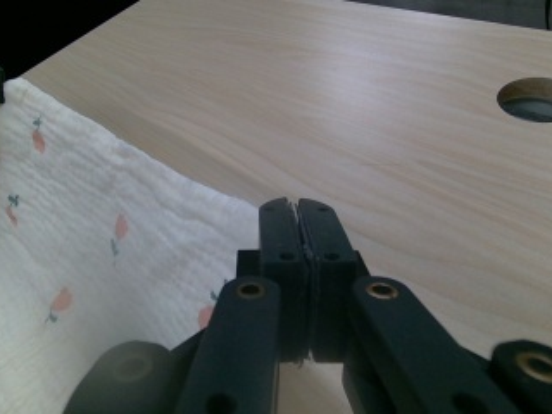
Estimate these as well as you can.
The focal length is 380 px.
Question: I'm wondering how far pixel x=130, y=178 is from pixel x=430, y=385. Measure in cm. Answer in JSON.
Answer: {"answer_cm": 19.2}

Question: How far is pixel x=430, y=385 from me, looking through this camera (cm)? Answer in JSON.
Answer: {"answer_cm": 4.9}

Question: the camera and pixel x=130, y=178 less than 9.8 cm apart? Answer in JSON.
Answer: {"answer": false}

